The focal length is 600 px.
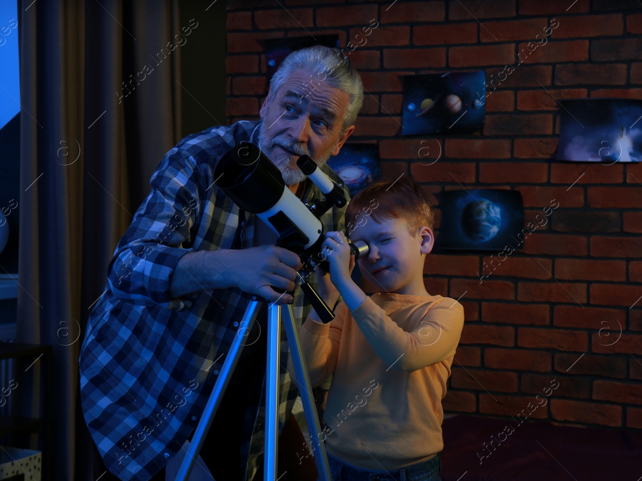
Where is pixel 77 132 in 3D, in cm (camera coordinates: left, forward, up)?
(85, 212, 38)

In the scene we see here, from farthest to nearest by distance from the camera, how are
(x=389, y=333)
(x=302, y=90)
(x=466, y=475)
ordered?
(x=466, y=475)
(x=302, y=90)
(x=389, y=333)

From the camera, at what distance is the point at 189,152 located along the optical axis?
1304mm

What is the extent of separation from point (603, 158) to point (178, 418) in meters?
1.68

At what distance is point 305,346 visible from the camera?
123 centimetres

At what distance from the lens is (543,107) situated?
2180 mm

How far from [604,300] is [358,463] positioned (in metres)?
1.34

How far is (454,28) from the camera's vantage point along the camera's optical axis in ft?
7.44

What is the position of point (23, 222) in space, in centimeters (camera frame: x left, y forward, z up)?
(97, 198, 6)

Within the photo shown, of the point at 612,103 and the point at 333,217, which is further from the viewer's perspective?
the point at 612,103

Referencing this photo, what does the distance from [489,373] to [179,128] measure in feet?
5.12

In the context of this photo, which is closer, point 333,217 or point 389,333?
point 389,333

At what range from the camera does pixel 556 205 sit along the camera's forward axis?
2169mm

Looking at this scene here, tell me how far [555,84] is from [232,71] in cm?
131

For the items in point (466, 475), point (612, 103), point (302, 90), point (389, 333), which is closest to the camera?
point (389, 333)

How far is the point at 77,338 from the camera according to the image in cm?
212

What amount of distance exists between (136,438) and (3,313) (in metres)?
1.16

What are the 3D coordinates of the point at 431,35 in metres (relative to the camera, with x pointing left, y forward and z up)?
(-0.43, 2.30, 0.79)

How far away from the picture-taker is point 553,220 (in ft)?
7.13

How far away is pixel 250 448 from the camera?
4.79 feet

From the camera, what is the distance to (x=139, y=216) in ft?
4.06

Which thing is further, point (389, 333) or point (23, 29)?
point (23, 29)

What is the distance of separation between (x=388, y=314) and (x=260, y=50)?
163 centimetres
